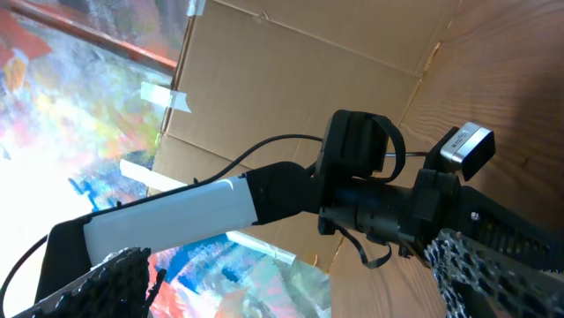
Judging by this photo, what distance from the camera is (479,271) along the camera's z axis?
7.2 centimetres

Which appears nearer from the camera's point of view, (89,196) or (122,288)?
(122,288)

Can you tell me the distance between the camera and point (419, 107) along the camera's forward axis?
63.1 centimetres

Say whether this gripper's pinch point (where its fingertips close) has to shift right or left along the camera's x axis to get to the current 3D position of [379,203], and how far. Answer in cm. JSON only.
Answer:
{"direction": "right", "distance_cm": 9.5}

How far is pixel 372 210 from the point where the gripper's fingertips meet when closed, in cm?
19.7

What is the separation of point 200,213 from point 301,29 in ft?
1.912

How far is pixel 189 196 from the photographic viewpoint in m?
0.284

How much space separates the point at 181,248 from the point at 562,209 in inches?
37.26

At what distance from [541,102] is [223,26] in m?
0.676

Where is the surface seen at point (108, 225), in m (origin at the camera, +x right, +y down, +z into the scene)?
(-0.165, 0.065, 0.274)

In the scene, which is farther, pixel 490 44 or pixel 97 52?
pixel 97 52

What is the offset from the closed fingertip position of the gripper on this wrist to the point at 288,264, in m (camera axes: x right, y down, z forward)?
(0.029, 0.297, 0.796)

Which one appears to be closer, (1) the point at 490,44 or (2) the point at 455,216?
(2) the point at 455,216

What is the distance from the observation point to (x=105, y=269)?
0.238 feet

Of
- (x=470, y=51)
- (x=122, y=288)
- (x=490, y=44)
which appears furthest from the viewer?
(x=470, y=51)

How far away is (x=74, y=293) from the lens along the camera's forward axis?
0.065m

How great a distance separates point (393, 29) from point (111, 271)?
75.4 centimetres

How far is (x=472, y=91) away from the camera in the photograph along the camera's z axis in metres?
0.440

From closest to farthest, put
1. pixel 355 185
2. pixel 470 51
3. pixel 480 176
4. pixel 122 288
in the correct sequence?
pixel 122 288, pixel 355 185, pixel 480 176, pixel 470 51

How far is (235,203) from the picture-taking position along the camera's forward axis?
0.933ft

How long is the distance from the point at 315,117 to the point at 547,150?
1.720 ft

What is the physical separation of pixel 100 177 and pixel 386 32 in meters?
0.976

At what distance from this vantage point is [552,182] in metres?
0.248

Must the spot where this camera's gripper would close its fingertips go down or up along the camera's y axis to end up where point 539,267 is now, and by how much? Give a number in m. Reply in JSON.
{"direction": "down", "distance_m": 0.042}

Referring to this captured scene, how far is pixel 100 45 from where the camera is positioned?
86.0 centimetres

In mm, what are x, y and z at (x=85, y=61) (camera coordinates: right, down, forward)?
(-605, -300, 881)

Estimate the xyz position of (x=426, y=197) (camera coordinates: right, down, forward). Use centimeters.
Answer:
(11.8, 3.2, 22.8)
